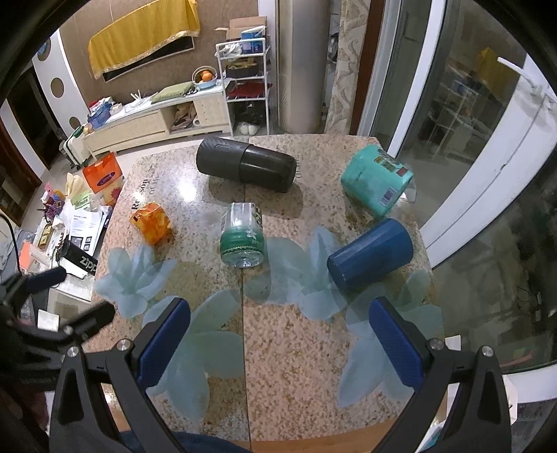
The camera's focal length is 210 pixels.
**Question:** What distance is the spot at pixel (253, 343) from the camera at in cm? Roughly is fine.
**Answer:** 27 centimetres

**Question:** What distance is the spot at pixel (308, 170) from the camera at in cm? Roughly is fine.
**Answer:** 41 centimetres

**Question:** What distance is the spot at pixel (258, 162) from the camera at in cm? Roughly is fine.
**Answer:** 34 centimetres

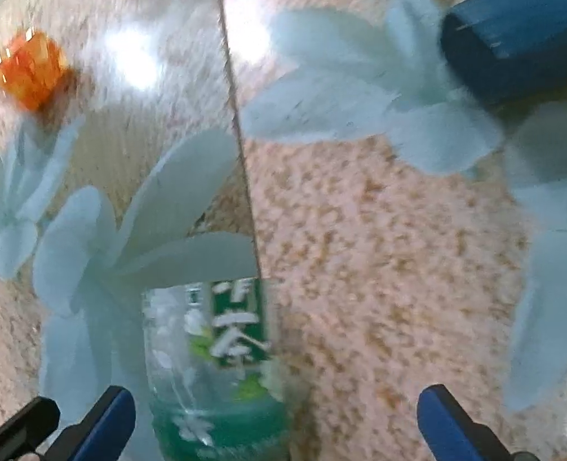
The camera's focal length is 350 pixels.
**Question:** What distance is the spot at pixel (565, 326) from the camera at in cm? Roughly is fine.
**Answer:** 15 centimetres

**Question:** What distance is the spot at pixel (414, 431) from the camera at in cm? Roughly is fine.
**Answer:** 15 centimetres

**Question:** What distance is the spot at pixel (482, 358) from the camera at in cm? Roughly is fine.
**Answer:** 15 centimetres

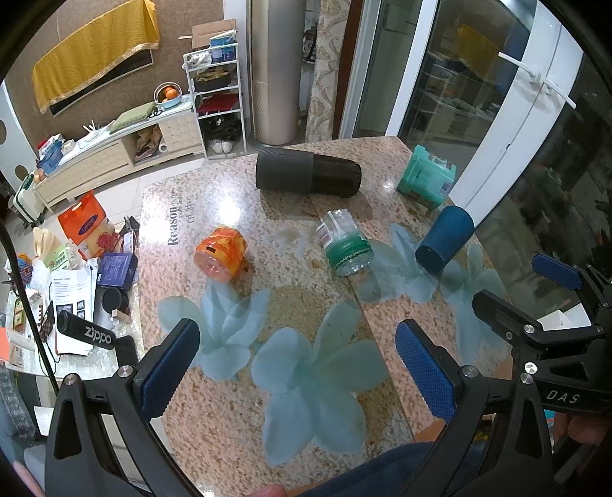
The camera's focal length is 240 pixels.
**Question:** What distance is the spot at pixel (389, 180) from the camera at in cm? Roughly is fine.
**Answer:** 46 centimetres

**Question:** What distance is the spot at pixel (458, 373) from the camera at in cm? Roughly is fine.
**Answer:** 6 centimetres

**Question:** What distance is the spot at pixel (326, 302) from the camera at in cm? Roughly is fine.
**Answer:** 33 centimetres

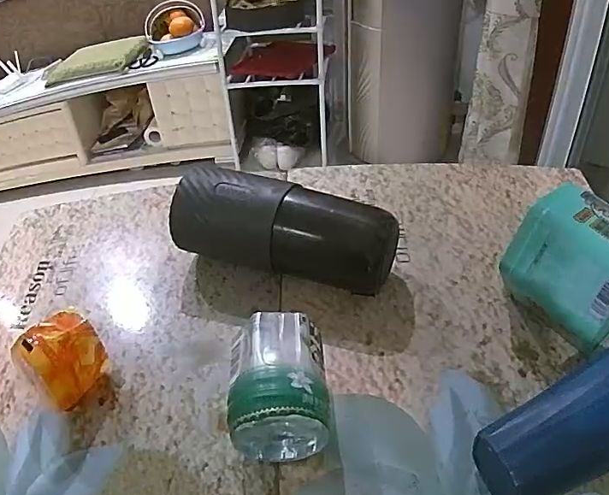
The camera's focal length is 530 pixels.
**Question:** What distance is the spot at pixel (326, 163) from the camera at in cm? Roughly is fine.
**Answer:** 183 centimetres

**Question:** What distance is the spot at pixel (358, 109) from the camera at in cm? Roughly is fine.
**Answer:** 173 centimetres

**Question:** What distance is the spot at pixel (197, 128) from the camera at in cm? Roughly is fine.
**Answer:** 182 centimetres

